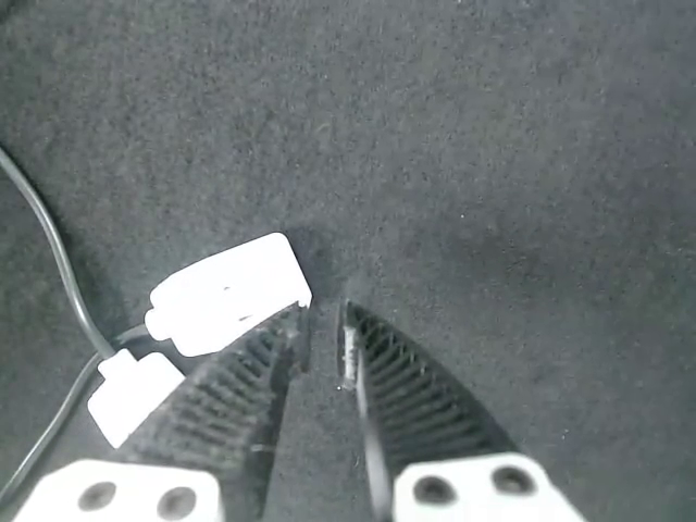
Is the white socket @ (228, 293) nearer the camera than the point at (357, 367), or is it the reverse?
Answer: The point at (357, 367).
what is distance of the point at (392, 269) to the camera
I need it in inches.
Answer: 7 in.
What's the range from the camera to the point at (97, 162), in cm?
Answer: 17 cm.
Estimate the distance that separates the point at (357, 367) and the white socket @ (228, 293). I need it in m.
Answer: 0.07 m.
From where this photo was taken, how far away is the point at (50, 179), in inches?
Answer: 7 in.
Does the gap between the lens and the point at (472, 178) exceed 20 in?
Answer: No.
